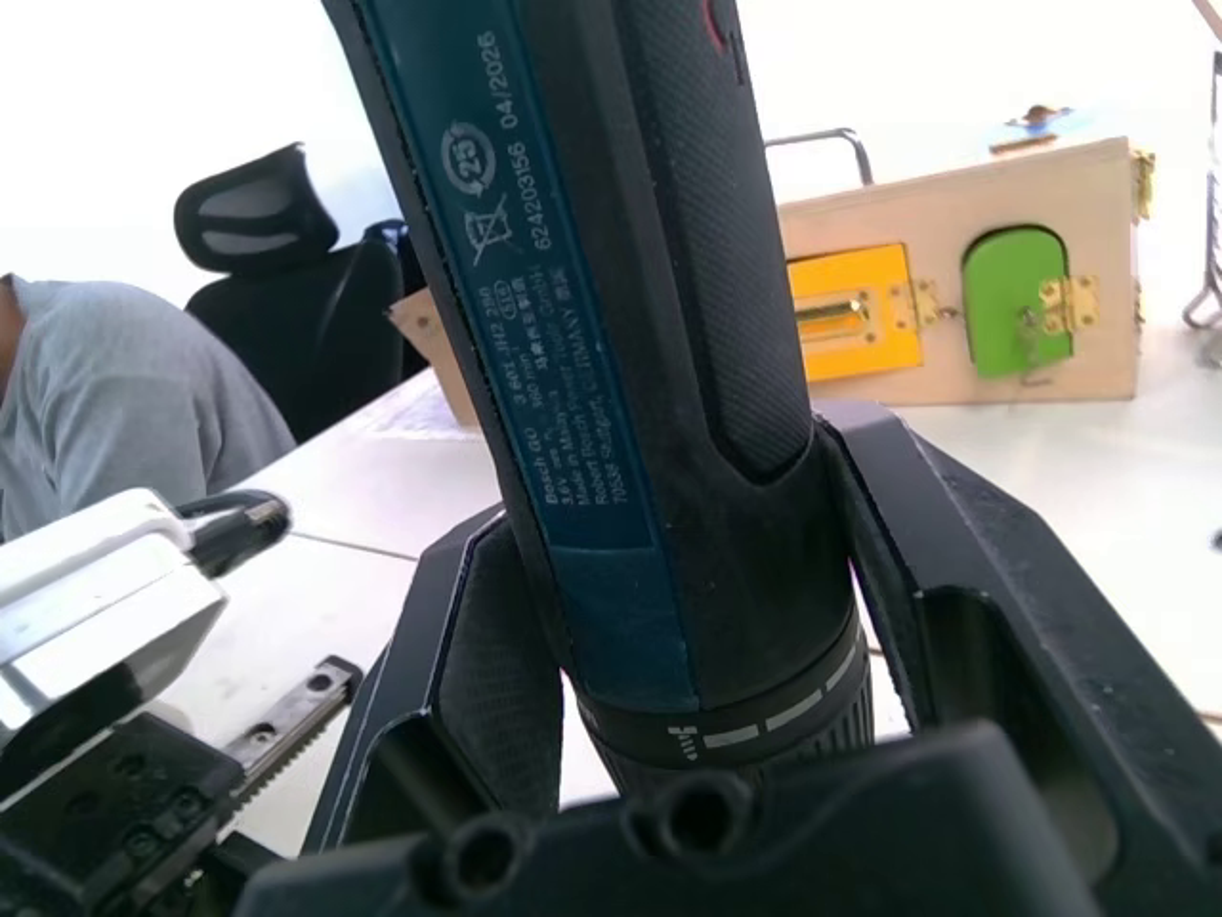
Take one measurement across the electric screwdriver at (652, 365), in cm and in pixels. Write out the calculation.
Physical size ~ 3.1 cm
Opposite edges: (473, 403), (797, 336)
Size in pixels = sqrt((797 - 473)**2 + (403 - 336)**2) = 331 px
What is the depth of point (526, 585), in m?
0.084
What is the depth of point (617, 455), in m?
0.066
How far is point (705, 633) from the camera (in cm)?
7.3
